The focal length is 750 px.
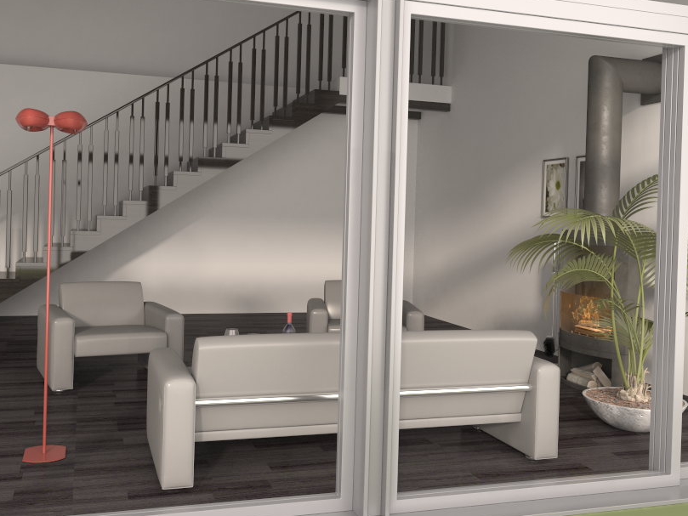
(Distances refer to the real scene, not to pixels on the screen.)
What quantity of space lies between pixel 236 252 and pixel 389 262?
267 inches

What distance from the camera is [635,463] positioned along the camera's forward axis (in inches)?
164

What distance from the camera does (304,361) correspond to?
3.65 meters

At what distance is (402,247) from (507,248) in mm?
5303

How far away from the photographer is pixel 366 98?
3.19 meters

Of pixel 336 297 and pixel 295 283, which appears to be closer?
pixel 336 297

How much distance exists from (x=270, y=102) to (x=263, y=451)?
6.50m

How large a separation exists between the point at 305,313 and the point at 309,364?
21.1ft

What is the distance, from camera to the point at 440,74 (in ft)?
31.3

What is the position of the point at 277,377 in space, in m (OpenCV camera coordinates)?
(-0.32, 0.57, 3.64)

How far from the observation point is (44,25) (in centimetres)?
978

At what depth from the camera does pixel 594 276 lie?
4.76m

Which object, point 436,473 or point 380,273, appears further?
point 436,473

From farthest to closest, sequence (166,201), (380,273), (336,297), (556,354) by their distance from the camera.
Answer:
(166,201) > (556,354) > (336,297) > (380,273)

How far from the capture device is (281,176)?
9.94 metres

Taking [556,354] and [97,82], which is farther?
[97,82]

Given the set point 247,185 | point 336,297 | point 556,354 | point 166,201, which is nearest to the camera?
point 336,297

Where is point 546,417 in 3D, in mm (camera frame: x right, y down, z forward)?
(1072, 845, 4070)

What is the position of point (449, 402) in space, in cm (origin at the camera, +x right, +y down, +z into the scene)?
(55, 76, 401)

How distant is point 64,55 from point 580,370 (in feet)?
25.2

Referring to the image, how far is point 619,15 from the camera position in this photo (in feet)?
11.5

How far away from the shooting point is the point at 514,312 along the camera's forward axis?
8.16m

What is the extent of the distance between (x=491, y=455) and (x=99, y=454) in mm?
2122
